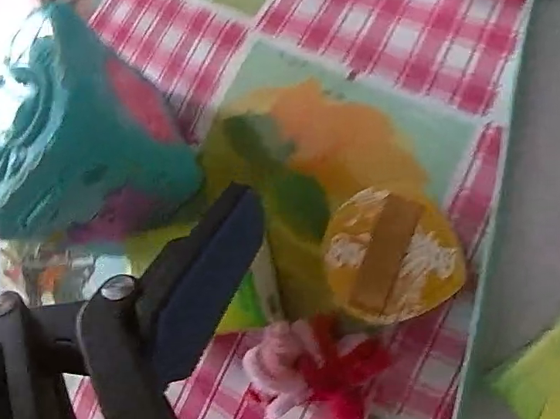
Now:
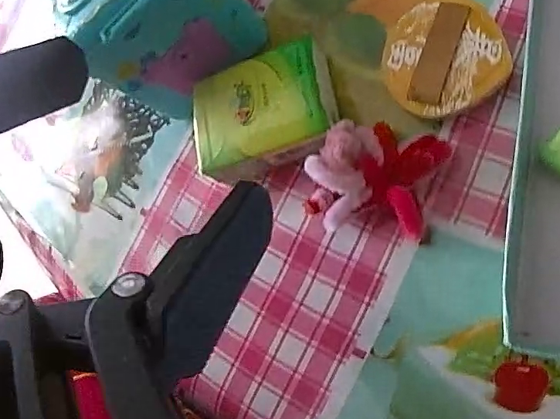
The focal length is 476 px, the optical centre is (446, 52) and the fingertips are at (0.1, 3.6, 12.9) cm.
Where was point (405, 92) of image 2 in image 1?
[346, 296]
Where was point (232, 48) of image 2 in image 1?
[163, 202]
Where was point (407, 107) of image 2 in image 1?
[348, 310]
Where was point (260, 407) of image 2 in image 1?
out of view
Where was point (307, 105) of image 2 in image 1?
[242, 298]
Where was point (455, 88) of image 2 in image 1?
[401, 298]
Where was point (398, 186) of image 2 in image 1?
[339, 390]
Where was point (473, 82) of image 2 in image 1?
[420, 294]
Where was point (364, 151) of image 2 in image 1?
[304, 352]
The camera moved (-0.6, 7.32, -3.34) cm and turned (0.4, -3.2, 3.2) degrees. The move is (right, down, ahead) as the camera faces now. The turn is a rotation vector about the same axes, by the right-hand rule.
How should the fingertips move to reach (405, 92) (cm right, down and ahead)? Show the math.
Match in image 1: (346, 296)
Lens distortion: too large to triangulate
Estimated depth ≈ 18.5 cm
Right of the camera = (x - centre x) × depth / focal length = (405 - 446) × 18.5 / 476 = -1.6 cm
Down from the camera = (y - centre y) × depth / focal length = (92 - 52) × 18.5 / 476 = 1.6 cm
From the fingertips = (right, down, depth) - fingertips = (-1.6, 1.6, 18.5) - (0.1, 3.6, 12.9) = (-1.7, -2.0, 5.6) cm
Would the fingertips close on that exact spot? no
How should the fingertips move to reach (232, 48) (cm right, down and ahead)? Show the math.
Match in image 1: (163, 202)
Lens distortion: too large to triangulate
Estimated depth ≈ 20.8 cm
Right of the camera ≈ -10.1 cm
Down from the camera ≈ -0.2 cm
From the fingertips = (right, down, depth) - fingertips = (-10.1, -0.2, 20.8) - (0.1, 3.6, 12.9) = (-10.2, -3.8, 7.9) cm
Would the fingertips close on that exact spot? no
